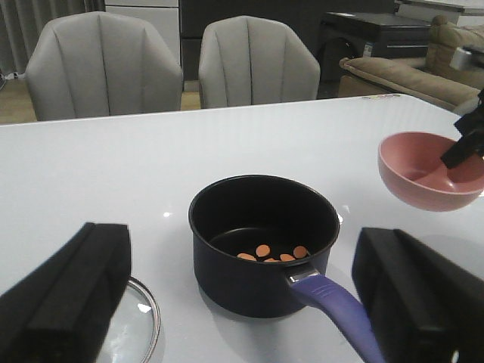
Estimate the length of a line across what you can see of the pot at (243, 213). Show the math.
True size ≈ 14.9 cm
Edge pixels: (274, 316), (320, 194)
Apparent size = √((320 - 274)² + (316 - 194)²) = 130 px
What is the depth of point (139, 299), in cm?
41.4
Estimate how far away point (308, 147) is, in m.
0.786
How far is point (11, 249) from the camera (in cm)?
47.2
